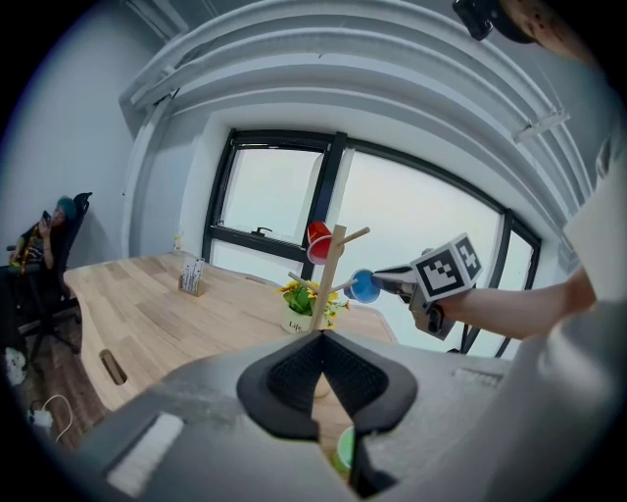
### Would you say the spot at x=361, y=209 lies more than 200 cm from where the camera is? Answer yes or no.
no

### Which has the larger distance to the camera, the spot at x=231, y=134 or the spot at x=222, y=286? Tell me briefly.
The spot at x=231, y=134, it's more distant.

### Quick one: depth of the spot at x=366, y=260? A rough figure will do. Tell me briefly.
Somewhere near 103 cm.

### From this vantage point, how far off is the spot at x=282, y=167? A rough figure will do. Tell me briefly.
I'd estimate 101 cm.

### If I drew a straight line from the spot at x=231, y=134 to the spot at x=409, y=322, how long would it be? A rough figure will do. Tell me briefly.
Just about 213 cm.

